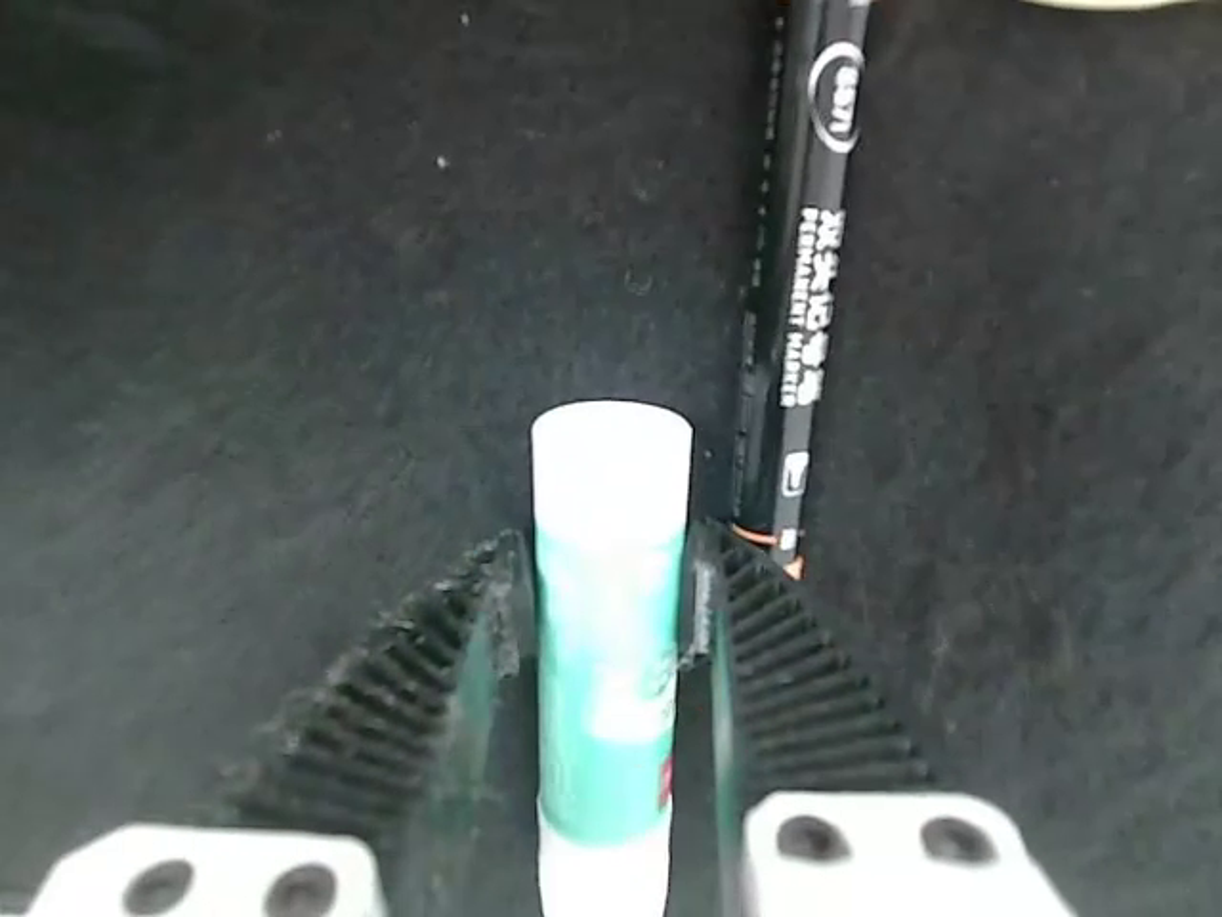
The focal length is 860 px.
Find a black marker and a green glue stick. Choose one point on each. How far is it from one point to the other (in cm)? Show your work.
Black marker: at (812, 123), depth ≈ 11.0 cm
Green glue stick: at (600, 640), depth ≈ 12.0 cm
Offset across the image ≈ 7.3 cm
Depth offset = 12.0 - 11.0 = 1.0 cm
Total distance = sqrt(offset across the image^2 + depth offset^2) = sqrt(7.3^2 + 1.0^2) = 7.4 cm
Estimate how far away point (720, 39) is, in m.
0.110
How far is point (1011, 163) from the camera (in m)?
0.115
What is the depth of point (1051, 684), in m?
0.146
